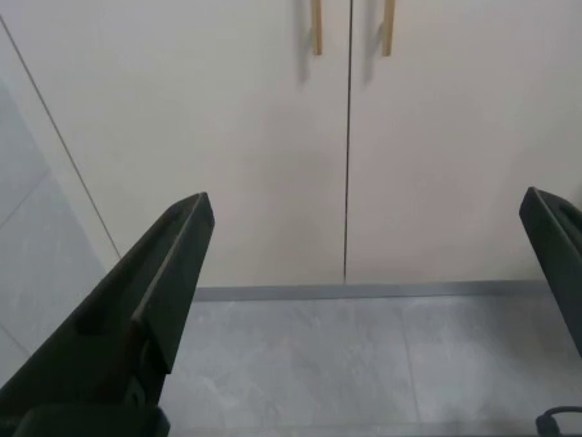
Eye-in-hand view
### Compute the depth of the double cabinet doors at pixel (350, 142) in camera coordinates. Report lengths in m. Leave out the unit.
0.603

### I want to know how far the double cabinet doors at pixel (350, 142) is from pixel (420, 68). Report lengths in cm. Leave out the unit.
14.0

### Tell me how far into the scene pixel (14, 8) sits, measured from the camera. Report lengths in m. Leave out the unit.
0.493

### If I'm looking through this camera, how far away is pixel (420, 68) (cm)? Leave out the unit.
52.1

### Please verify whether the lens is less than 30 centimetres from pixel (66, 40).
No.

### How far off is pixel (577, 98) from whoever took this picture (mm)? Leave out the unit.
534

